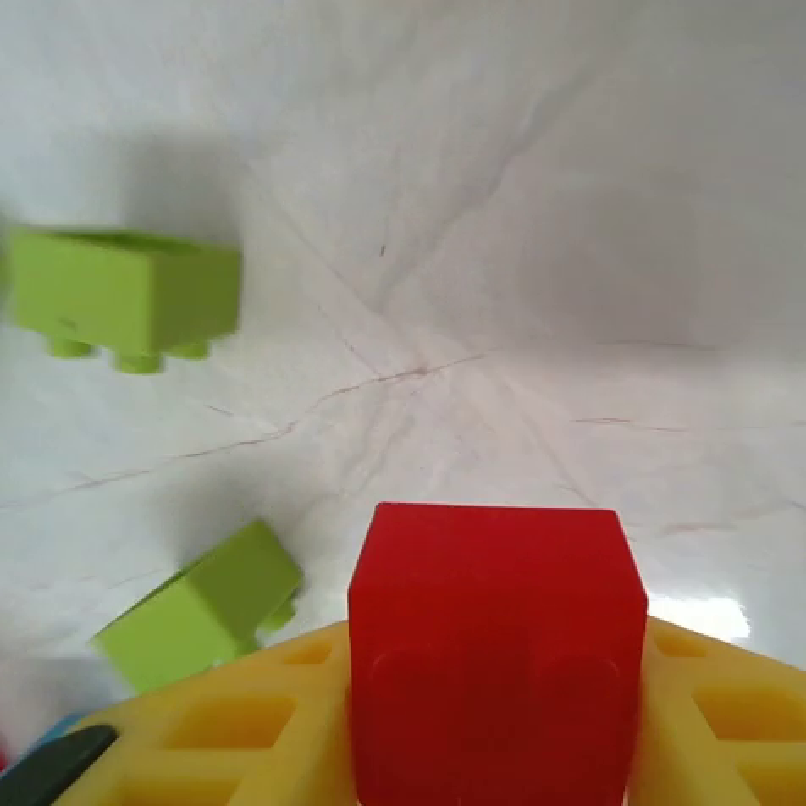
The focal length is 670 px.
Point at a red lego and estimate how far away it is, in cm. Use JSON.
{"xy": [496, 618], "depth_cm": 6.7}
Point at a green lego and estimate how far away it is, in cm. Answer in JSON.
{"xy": [204, 615], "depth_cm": 13.6}
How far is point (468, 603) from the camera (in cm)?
6.7
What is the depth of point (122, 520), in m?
0.174
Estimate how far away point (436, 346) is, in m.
0.146
